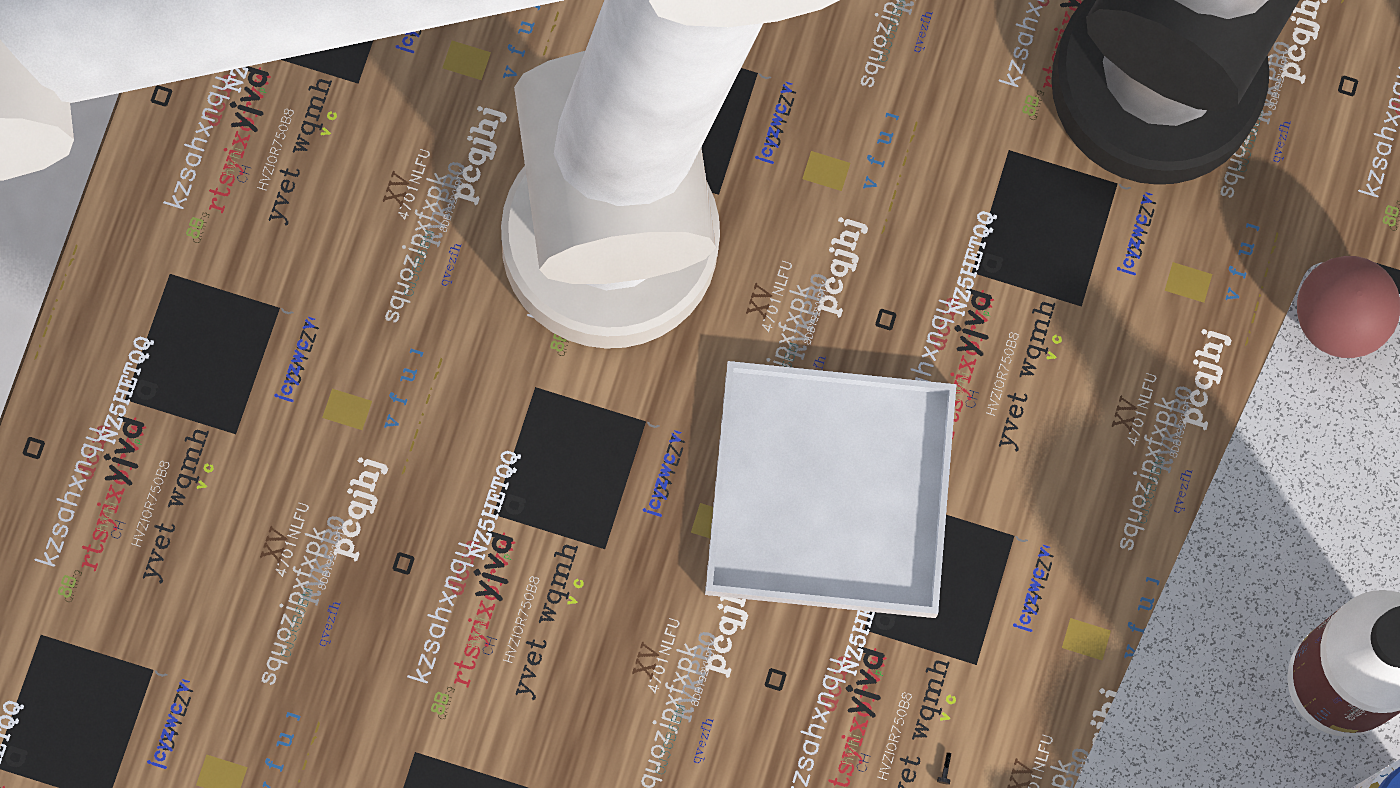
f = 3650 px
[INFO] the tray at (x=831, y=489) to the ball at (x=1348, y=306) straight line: 0.30 m
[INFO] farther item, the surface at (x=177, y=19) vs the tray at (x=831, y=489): The tray at (x=831, y=489)
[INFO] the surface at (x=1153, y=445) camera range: 2.03 m
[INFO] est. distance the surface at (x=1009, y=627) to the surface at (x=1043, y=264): 0.21 m
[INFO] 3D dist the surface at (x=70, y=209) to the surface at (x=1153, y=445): 1.04 m
